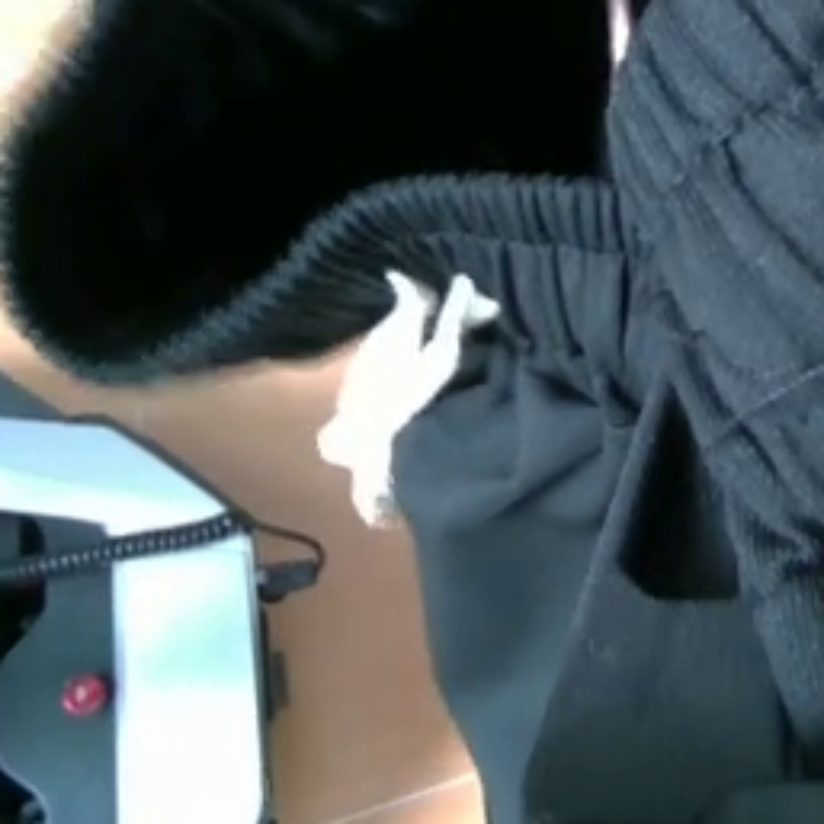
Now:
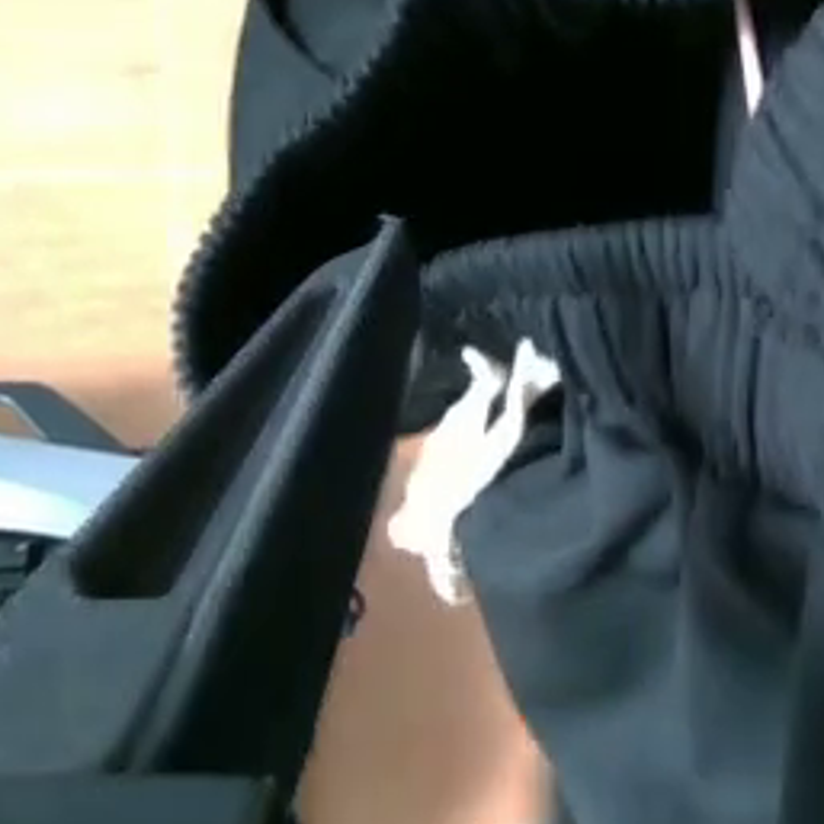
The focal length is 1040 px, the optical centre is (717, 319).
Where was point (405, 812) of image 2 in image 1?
[389, 757]
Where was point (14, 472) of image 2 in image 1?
out of view
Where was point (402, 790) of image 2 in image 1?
[384, 736]
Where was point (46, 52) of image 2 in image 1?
out of view
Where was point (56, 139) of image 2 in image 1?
out of view
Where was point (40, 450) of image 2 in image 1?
out of view
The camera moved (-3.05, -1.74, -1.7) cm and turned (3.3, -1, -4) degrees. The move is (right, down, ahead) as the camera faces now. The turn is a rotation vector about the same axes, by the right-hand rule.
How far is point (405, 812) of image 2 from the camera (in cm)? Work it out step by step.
Same point in image 1: (389, 757)
Lens distortion: small
Corrected for the turn = (389, 757) rotated by (-3.3, 1, 4) degrees = (368, 802)
Parallax in x = 368 - 405 = -37 px
Pixels from centre = 368 - 717 = -349 px
Depth = (focal length × move right - pixels from centre × move ahead) / parallax = (1040 × (-3.05) - (-349) × (-1.7)) / (-37) = (-3172 - 593.3) / (-37) = -3765.3 / (-37) = 101.8 cm
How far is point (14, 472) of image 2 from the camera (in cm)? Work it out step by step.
Same point in image 1: out of view, so can't triangulate
Estimated depth ≈ 83.2 cm
